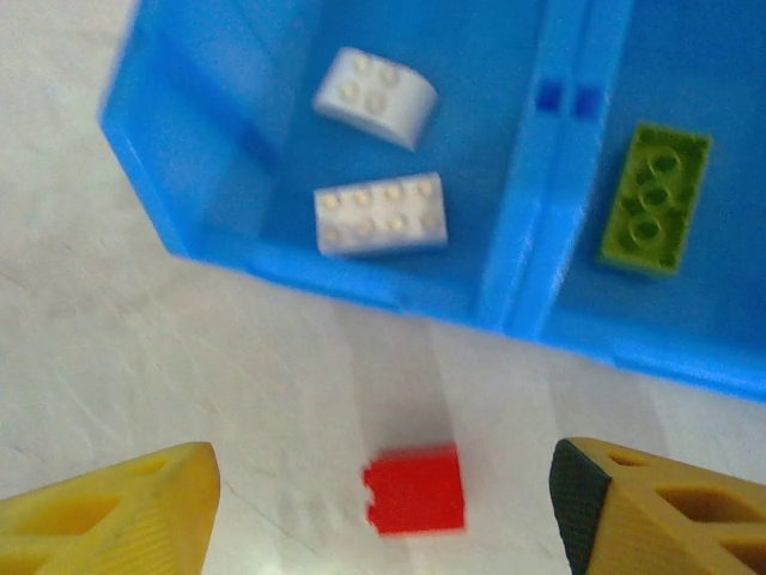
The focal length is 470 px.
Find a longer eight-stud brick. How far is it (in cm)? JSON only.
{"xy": [382, 216], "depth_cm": 23.2}
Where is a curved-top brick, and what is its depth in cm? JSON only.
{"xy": [374, 96], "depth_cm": 24.0}
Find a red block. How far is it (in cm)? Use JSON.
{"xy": [414, 489], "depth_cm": 20.3}
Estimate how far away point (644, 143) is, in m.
0.215
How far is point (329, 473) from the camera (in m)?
0.242
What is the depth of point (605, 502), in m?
0.073
